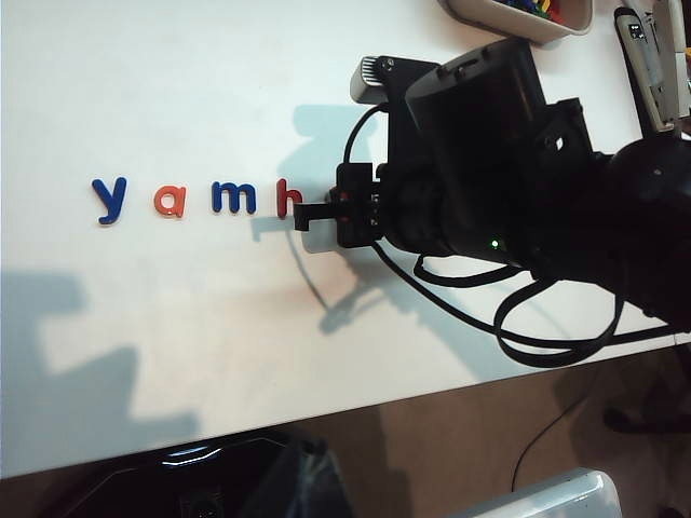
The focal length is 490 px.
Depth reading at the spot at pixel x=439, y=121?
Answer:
About 22.4 centimeters from the camera.
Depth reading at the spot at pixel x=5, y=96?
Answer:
About 33.7 centimeters from the camera.
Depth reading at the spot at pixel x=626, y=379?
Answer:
About 166.4 centimeters from the camera.
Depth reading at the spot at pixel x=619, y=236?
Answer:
About 19.5 centimeters from the camera.
